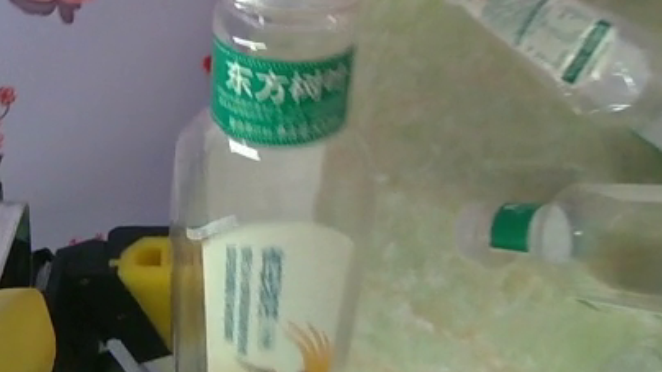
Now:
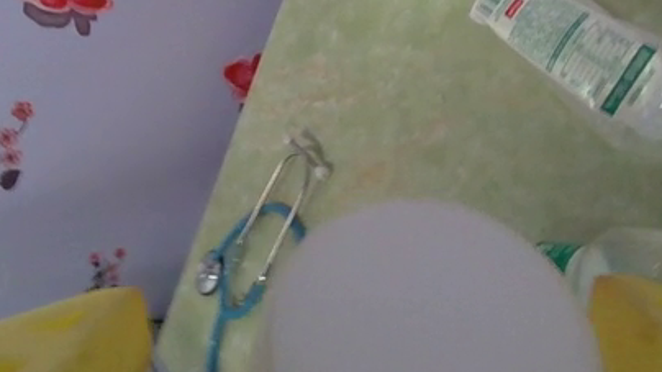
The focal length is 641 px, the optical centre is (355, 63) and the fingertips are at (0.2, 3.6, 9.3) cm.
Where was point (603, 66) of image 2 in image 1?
[565, 40]
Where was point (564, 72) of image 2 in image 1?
[530, 46]
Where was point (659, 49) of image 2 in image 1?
[615, 26]
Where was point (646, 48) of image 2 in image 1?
[602, 23]
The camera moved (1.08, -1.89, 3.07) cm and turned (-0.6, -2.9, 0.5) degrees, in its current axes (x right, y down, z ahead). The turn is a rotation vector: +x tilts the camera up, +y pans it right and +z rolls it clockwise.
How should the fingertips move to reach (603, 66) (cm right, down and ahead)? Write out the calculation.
Match in image 1: (565, 40)
Lens distortion: small
Without the rotation = (565, 40) rotated by (0.6, 2.9, -0.5) degrees = (601, 31)
Disparity in y = 31 - 66 = -35 px
Pixels from centre = 31 - 63 = -32 px
Depth = (focal length * move down - pixels from centre * move ahead) / disparity = (641 * (-1.89) - (-32) * 3.07) / (-35) = (-1211.49 - (-98.24)) / (-35) = -1113.25 / (-35) = 31.8 cm
Right of the camera = (x - centre x) * depth / focal length = (603 - 355) * 31.8 / 641 = 12.3 cm
Down from the camera = (y - centre y) * depth / focal length = (66 - 63) * 31.8 / 641 = 0.1 cm
From the fingertips = (right, down, depth) - fingertips = (12.3, 0.1, 31.8) - (0.2, 3.6, 9.3) = (12.1, -3.5, 22.5) cm
Would closing now pinch that exact spot? no
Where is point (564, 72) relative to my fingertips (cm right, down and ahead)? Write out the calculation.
Match in image 1: (530, 46)
Lens distortion: small
Without the rotation = (530, 46) rotated by (0.6, 2.9, -0.5) degrees = (565, 37)
Disparity in y = 37 - 72 = -35 px
Pixels from centre = 37 - 63 = -26 px
Depth = (focal length * move down - pixels from centre * move ahead) / disparity = (641 * (-1.89) - (-26) * 3.07) / (-35) = (-1211.49 - (-79.82)) / (-35) = -1131.67 / (-35) = 32.3 cm
Right of the camera = (x - centre x) * depth / focal length = (564 - 355) * 32.3 / 641 = 10.5 cm
Down from the camera = (y - centre y) * depth / focal length = (72 - 63) * 32.3 / 641 = 0.5 cm
From the fingertips = (right, down, depth) - fingertips = (10.5, 0.5, 32.3) - (0.2, 3.6, 9.3) = (10.3, -3.1, 23.0) cm
Would closing now pinch that exact spot? no
